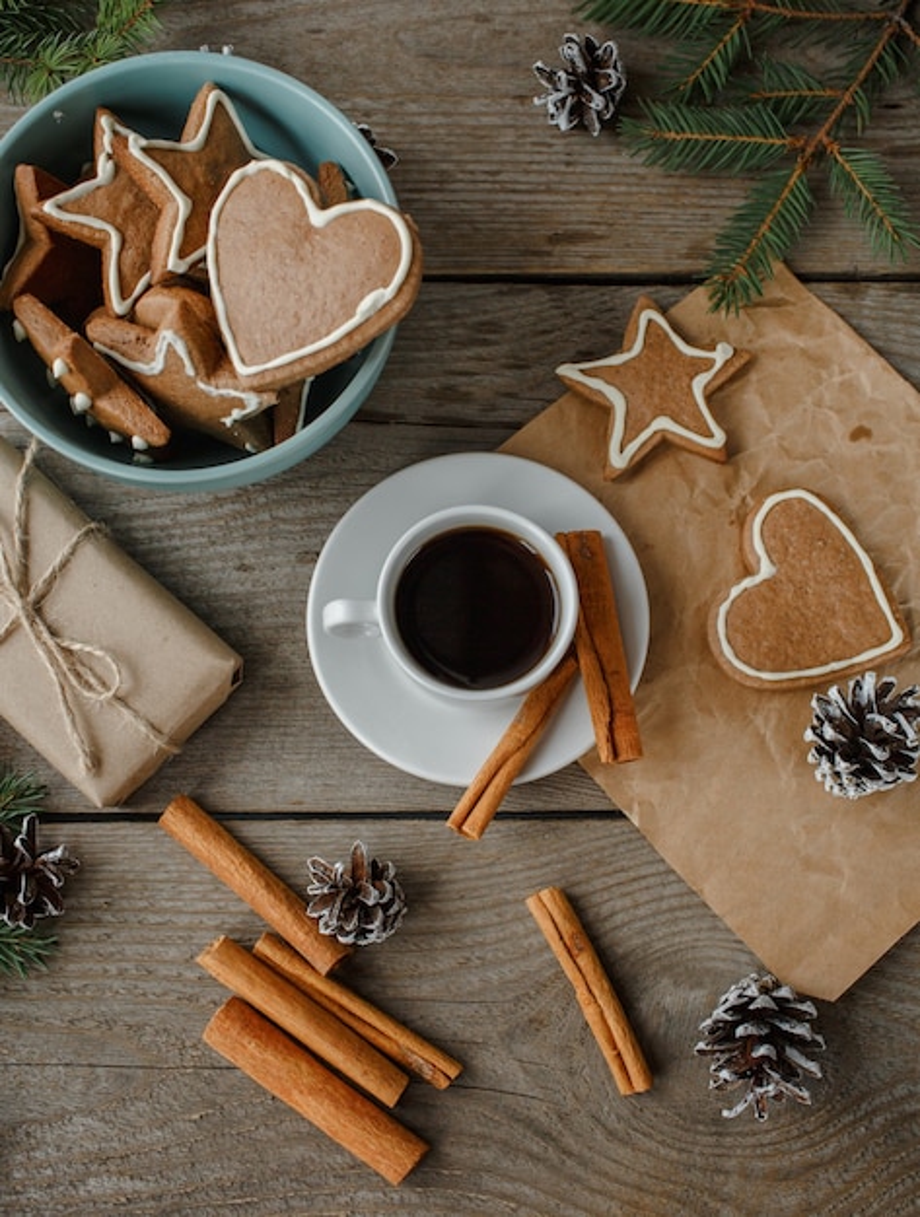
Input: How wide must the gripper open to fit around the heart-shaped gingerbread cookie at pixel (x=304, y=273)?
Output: I'd estimate 2.7 inches.
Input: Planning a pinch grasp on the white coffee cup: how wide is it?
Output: Around 2.8 inches across.
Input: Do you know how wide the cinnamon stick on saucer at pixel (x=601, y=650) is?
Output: Somewhere near 0.7 inches.
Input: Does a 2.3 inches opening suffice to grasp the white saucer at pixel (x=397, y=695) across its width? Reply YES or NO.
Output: NO
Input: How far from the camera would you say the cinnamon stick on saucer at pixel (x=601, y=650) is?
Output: It's 25.0 inches away.
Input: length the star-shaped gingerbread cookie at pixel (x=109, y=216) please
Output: I make the star-shaped gingerbread cookie at pixel (x=109, y=216) about 2.7 inches.
